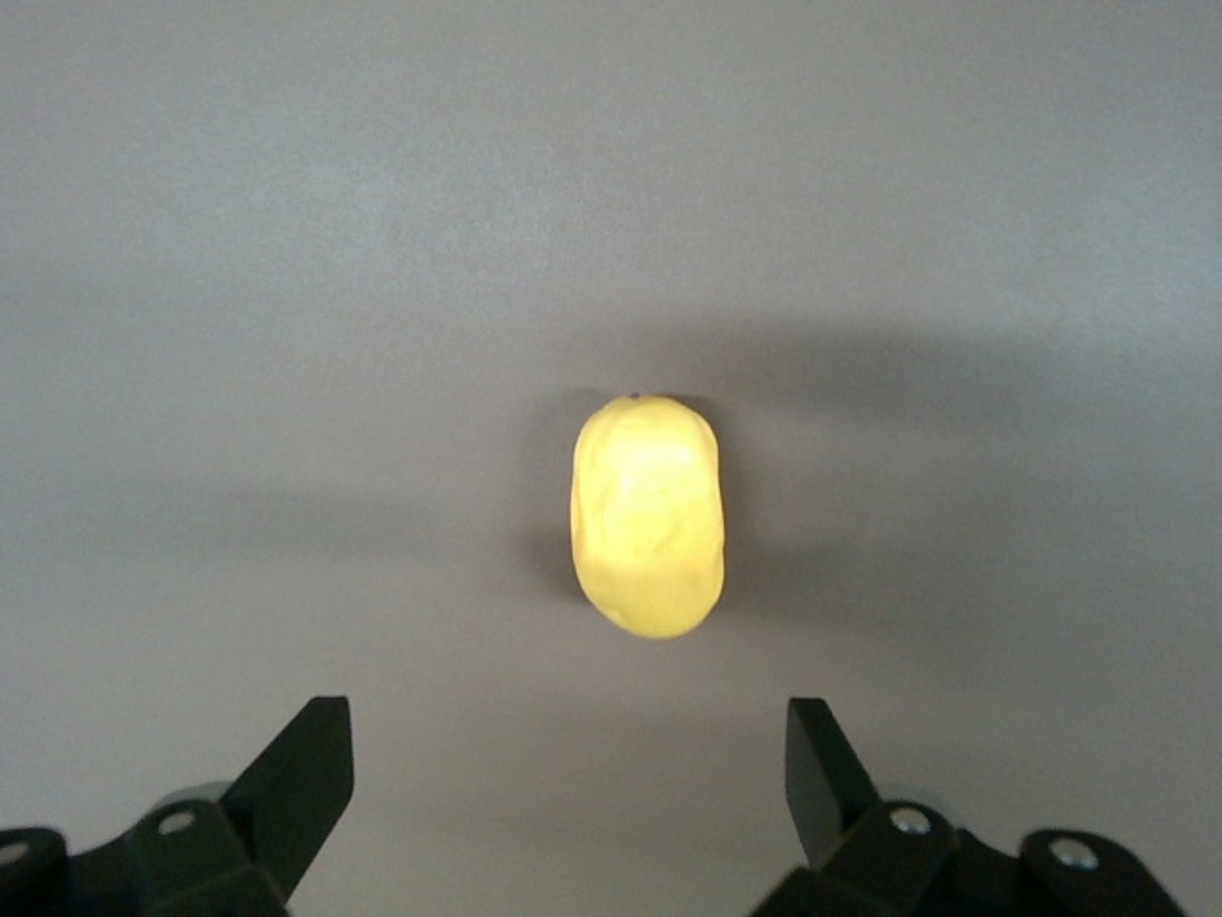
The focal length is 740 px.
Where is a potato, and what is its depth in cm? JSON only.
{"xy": [650, 514], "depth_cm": 21.2}
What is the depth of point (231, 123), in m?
0.26
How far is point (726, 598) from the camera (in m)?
0.29
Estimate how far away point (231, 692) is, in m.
0.31
